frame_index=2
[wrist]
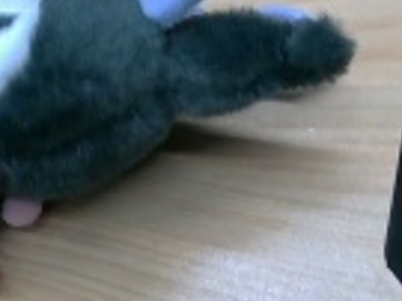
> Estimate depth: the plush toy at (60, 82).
13.6cm
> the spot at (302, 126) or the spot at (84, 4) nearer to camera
The spot at (84, 4)
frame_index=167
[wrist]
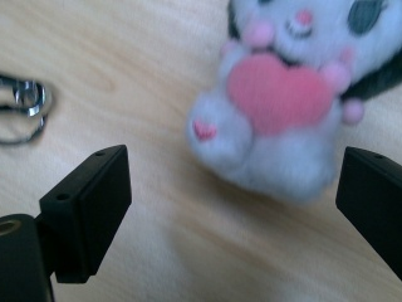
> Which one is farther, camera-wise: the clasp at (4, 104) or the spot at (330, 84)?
The clasp at (4, 104)
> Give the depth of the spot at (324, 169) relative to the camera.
7.6cm
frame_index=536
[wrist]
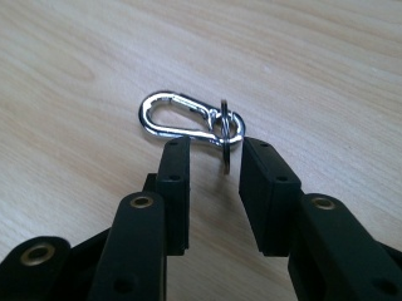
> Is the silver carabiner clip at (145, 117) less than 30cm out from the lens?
Yes
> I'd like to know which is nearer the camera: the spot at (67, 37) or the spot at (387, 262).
The spot at (387, 262)
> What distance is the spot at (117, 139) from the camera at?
12.4cm
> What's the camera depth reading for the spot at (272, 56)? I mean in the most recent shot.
14.1cm
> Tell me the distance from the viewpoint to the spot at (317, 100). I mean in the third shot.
13.4cm
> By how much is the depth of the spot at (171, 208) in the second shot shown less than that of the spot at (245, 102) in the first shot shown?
2.1cm
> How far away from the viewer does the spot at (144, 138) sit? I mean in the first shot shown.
15.0cm
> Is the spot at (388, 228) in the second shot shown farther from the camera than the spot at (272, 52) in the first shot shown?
No
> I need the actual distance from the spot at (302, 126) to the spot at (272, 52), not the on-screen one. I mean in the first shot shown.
3.2cm
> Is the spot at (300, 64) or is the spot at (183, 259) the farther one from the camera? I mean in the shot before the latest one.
The spot at (183, 259)
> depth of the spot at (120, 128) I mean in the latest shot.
12.5cm
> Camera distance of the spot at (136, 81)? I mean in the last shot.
13.3cm
